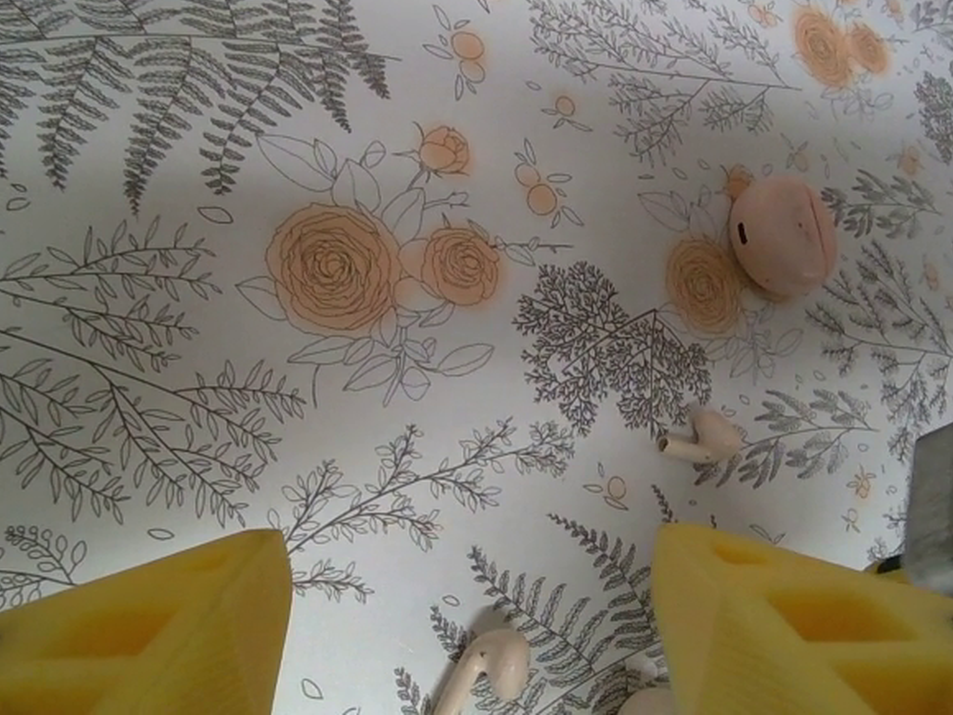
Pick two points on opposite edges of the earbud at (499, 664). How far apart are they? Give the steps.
True size ≈ 2.5 cm
Edge pixels: (444, 679), (530, 657)
Size in pixels = √((530 − 444)² + (679 − 657)²) = 89 px
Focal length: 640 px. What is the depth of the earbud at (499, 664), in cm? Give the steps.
Distance = focal length × true size ÷ size in pixels = 640 × 2.5 ÷ 89 = 18.0 cm
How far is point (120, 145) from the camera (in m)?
0.17
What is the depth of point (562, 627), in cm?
19.5
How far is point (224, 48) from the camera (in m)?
0.19
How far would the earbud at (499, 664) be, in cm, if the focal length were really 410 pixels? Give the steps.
Distance = focal length × true size ÷ size in pixels = 410 × 2.5 ÷ 89 = 11.5 cm
